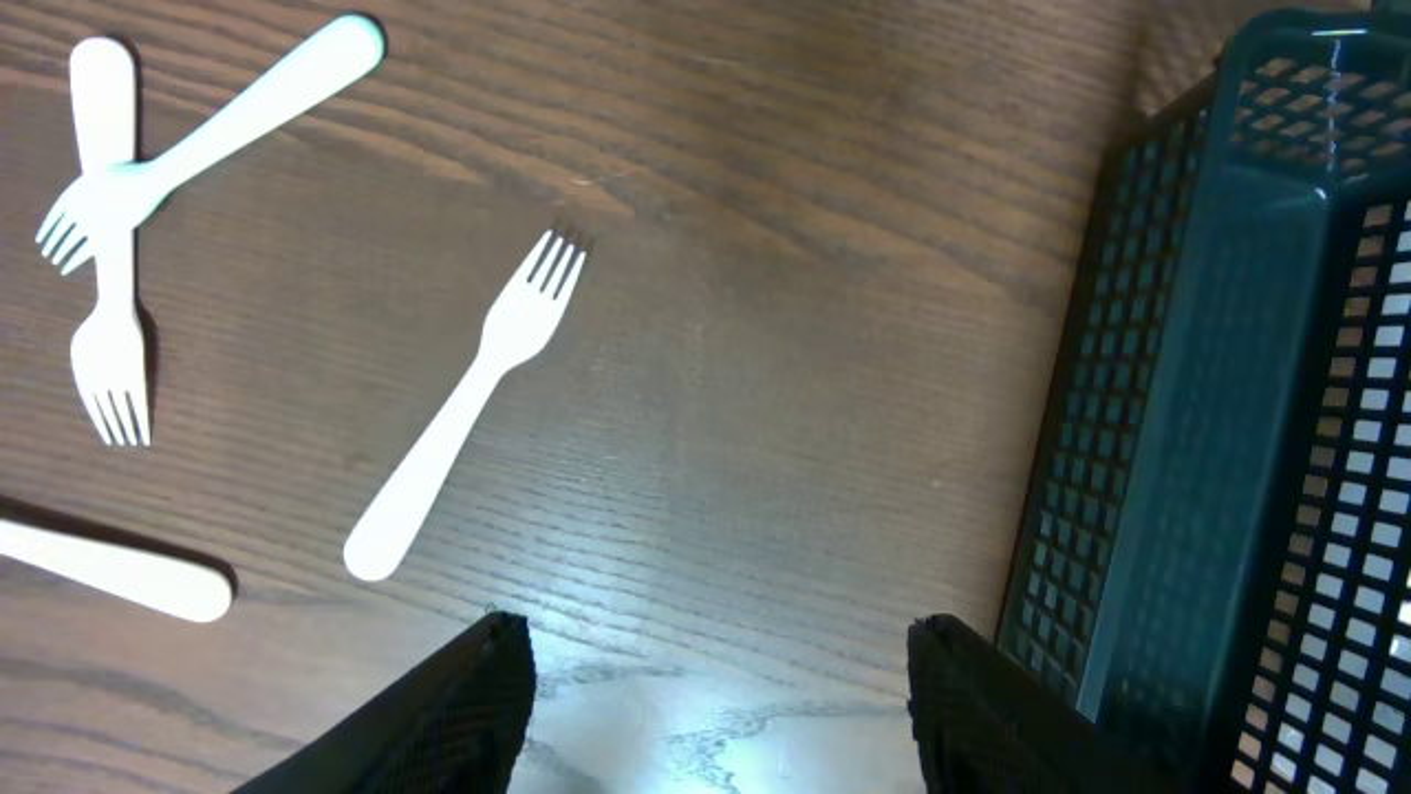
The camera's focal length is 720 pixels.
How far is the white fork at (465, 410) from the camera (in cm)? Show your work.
Physical size ≈ 16.2 cm
Opposite edges: (362, 577), (569, 244)
Size in pixels = √((569 − 362)² + (577 − 244)²) = 392 px
Depth = focal length × physical size / size in pixels = 720 × 16.2 / 392 = 29.8 cm
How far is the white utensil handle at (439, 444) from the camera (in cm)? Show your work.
Physical size ≈ 10.3 cm
Opposite edges: (357, 577), (487, 367)
Size in pixels = √((487 − 357)² + (577 − 367)²) = 247 px
Depth = focal length × physical size / size in pixels = 720 × 10.3 / 247 = 30.0 cm
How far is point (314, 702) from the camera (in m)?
0.299
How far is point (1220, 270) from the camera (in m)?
0.299
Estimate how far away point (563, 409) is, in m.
0.297
